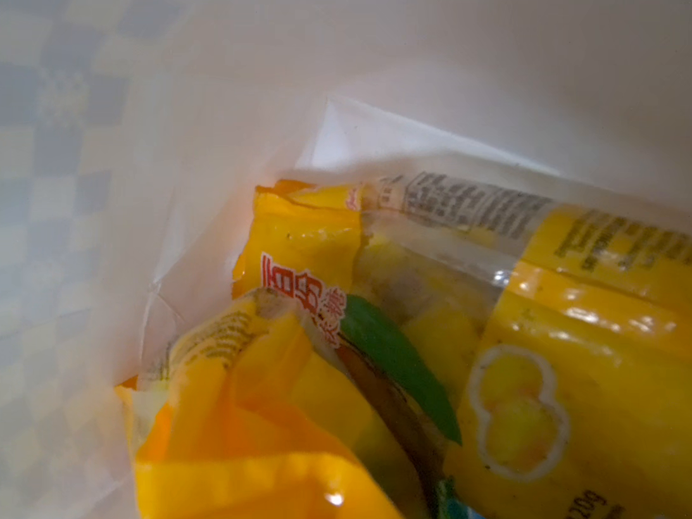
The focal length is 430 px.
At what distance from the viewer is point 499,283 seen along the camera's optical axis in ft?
0.396

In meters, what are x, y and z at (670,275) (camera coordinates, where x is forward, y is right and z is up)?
(0.108, 0.067, -0.004)

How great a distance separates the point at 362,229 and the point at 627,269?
67 mm

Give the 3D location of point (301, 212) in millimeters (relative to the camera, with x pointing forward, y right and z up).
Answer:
(157, -18, 15)

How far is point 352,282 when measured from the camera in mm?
146

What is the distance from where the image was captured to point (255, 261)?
0.167 meters

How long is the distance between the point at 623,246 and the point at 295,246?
0.091m

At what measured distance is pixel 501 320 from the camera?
119 mm

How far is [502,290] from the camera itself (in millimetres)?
120

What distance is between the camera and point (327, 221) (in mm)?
151

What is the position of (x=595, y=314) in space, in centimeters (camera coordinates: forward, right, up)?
(11.0, 5.4, -1.3)

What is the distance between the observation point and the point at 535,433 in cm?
11.3

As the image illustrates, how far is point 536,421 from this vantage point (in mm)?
113

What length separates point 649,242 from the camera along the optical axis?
11.3cm
